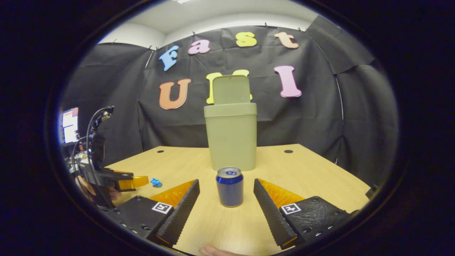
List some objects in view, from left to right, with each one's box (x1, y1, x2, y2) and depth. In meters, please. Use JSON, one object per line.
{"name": "colorful letter", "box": [159, 79, 191, 110], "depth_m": 0.870}
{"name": "colorful letter", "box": [159, 45, 179, 71], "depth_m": 0.837}
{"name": "green trash bin", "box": [204, 75, 257, 171], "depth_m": 0.407}
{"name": "colorful letter", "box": [206, 70, 252, 104], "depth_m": 0.844}
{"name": "blue soda can", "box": [216, 167, 243, 207], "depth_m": 0.207}
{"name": "colorful letter", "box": [274, 65, 302, 97], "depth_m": 0.685}

